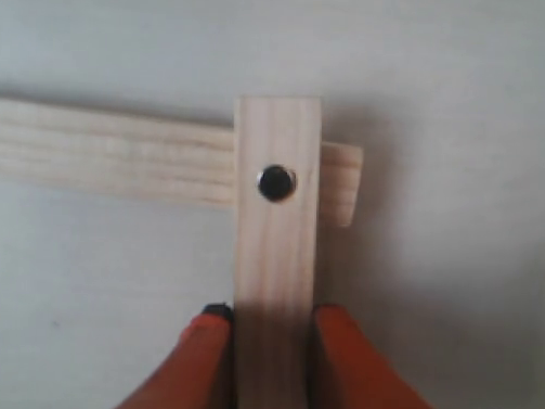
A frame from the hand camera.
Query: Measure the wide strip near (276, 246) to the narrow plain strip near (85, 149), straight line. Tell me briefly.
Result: About 5.1 centimeters apart.
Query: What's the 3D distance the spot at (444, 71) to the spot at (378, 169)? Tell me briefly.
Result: Around 2.7 centimeters, point to point.
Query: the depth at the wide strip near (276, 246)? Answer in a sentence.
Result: It's 10.6 centimeters away.
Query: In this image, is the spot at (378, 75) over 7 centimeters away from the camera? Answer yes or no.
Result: yes
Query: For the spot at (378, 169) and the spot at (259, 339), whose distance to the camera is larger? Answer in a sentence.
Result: That's the spot at (378, 169).
